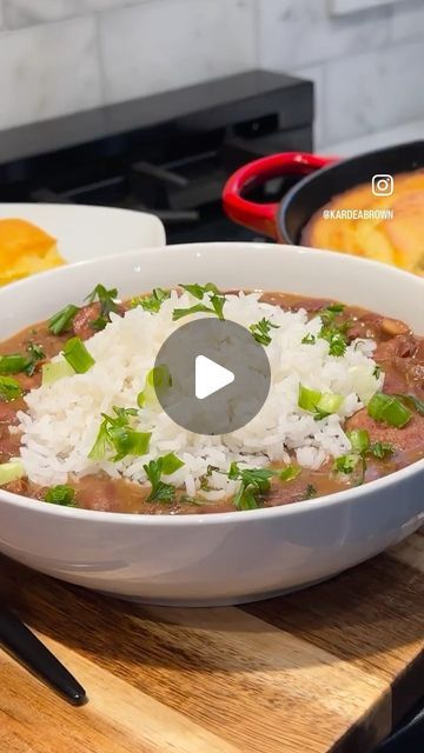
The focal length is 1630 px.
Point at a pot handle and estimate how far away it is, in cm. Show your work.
Pixel: (259, 177)
Opposite edges: (230, 217), (306, 152)
Apparent span = sqrt((306 - 230)^2 + (217 - 152)^2) = 100 px
Actual span ≈ 5.6 cm
Depth = focal length * actual span / apparent span = 1630 * 5.6 / 100 = 91.3 cm
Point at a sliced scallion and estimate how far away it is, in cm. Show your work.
Pixel: (154, 386)
Opposite edges: (141, 407), (166, 366)
Apparent span = sqrt((166 - 141)^2 + (407 - 366)^2) = 48 px
Actual span ≈ 2.0 cm
Depth = focal length * actual span / apparent span = 1630 * 2.0 / 48 = 67.9 cm
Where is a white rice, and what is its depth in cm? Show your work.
Pixel: (252, 444)
Opposite edges: (22, 422), (379, 377)
Apparent span = sqrt((379 - 22)^2 + (422 - 377)^2) = 360 px
Actual span ≈ 14.7 cm
Depth = focal length * actual span / apparent span = 1630 * 14.7 / 360 = 66.6 cm
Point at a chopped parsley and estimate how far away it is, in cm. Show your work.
Pixel: (119, 437)
Opposite edges: (88, 454), (150, 432)
Apparent span = sqrt((150 - 88)^2 + (454 - 432)^2) = 66 px
Actual span ≈ 2.6 cm
Depth = focal length * actual span / apparent span = 1630 * 2.6 / 66 = 64.2 cm
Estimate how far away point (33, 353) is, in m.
0.734
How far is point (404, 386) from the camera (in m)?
0.689
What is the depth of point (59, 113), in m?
1.138
